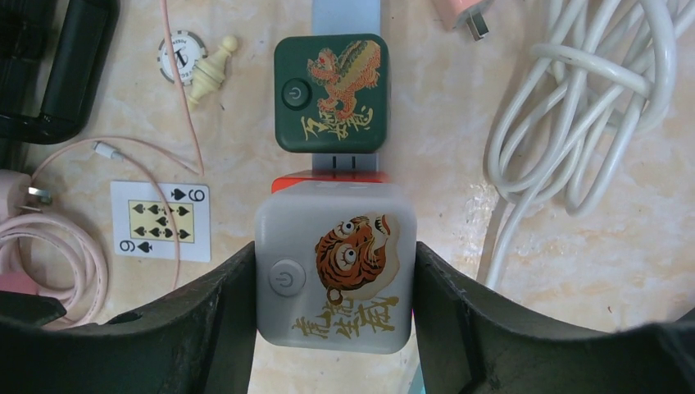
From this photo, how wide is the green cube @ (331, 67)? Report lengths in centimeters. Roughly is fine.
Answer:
6cm or so.
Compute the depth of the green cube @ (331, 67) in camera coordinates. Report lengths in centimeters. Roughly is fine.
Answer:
It's 17cm away.
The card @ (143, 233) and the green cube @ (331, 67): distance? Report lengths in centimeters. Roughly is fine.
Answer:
22cm
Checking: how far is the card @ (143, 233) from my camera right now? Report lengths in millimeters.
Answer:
Estimated at 294mm.
